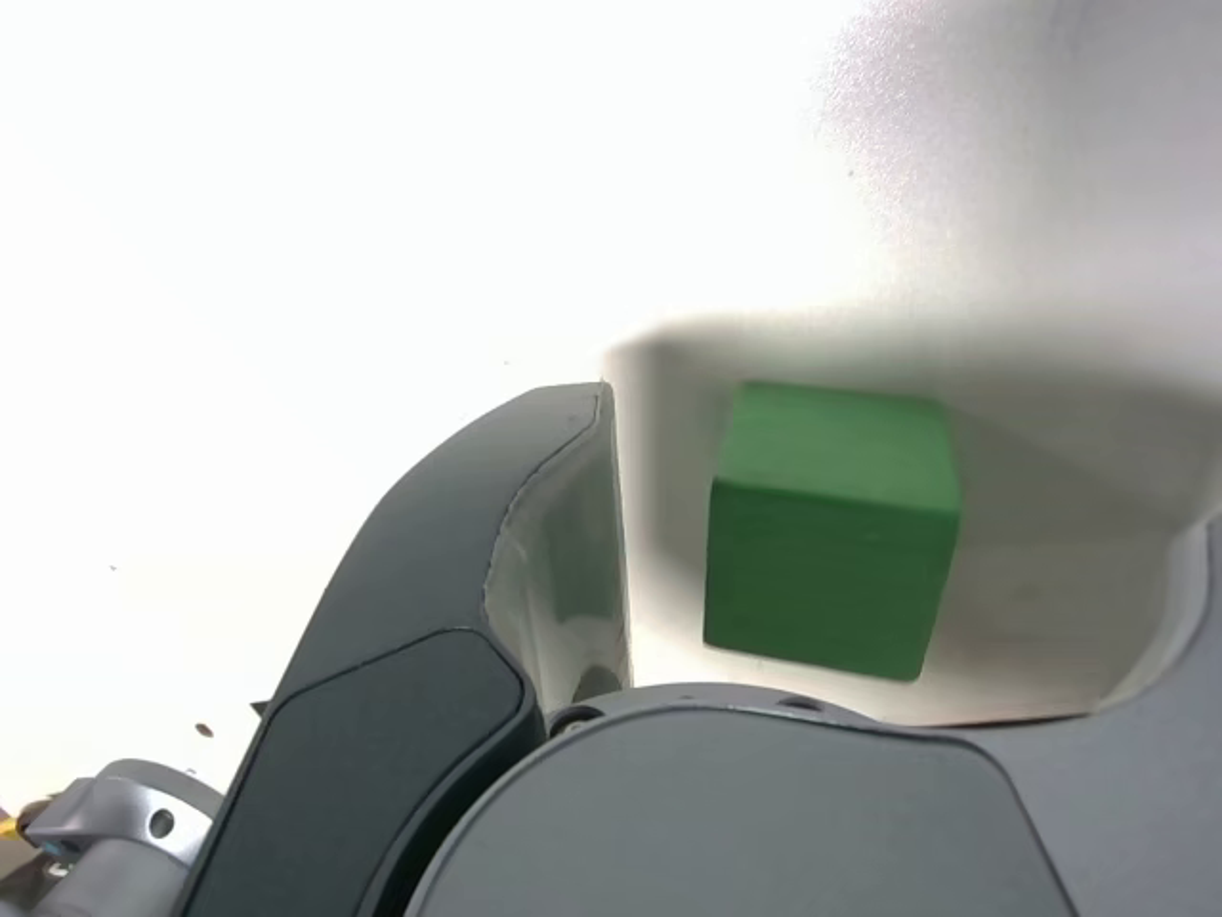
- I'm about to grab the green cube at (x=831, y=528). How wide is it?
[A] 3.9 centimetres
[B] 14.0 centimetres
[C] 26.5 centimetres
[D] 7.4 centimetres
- A
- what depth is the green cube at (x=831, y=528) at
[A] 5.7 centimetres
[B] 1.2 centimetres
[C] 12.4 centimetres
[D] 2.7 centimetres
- C
